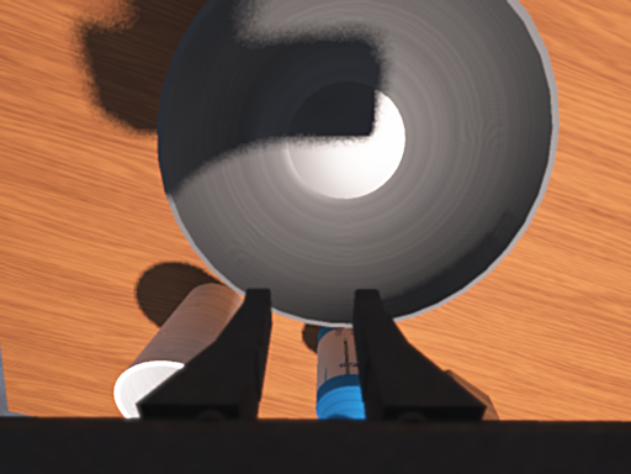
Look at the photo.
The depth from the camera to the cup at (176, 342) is 229 mm.
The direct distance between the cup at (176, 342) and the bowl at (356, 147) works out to 176 mm.
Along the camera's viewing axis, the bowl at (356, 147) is 243 mm out.
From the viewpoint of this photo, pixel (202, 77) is 181 mm away.
